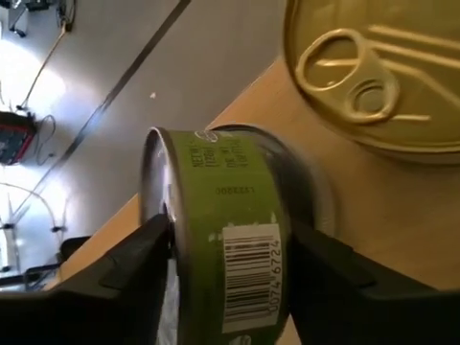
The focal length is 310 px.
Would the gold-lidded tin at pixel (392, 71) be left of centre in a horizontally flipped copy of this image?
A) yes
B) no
A)
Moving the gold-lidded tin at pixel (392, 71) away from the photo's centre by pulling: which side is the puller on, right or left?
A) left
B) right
B)
